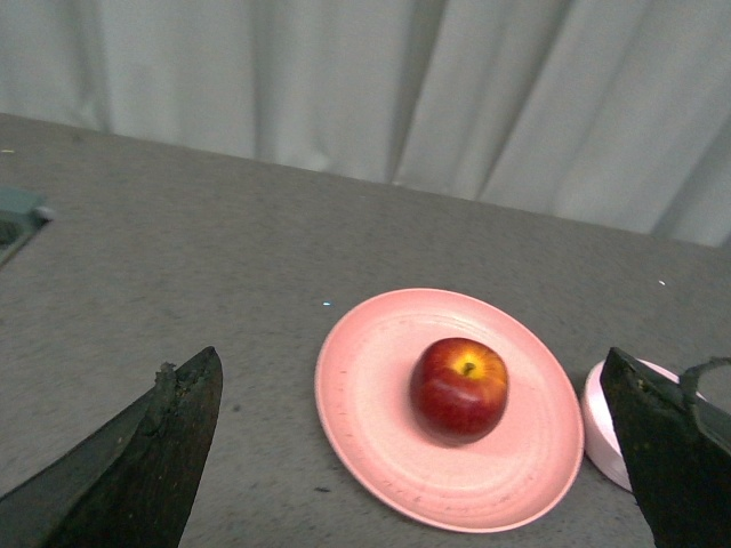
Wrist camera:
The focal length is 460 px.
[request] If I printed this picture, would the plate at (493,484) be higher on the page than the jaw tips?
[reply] no
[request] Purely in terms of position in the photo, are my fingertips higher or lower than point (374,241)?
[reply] lower
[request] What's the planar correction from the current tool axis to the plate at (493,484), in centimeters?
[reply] right by 9.2; down by 25.0
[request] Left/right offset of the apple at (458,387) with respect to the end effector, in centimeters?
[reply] right by 5.8
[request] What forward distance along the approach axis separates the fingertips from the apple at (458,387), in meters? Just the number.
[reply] 0.170
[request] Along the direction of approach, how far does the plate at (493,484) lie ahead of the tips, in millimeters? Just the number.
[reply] 150
